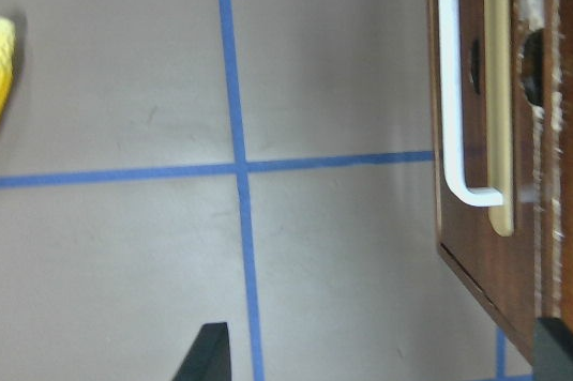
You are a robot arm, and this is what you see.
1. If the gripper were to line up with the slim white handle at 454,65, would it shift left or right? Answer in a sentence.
With respect to the fingers, the slim white handle at 454,65 is located on the right.
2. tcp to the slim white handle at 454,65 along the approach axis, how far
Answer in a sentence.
The remaining forward travel before the fingers are even with the slim white handle at 454,65 is 14.6 cm.
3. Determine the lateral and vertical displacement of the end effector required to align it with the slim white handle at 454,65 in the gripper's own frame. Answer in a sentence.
To line the gripper up with the slim white handle at 454,65 in its own frame, it should move 5.5 cm right and 9.3 cm up.
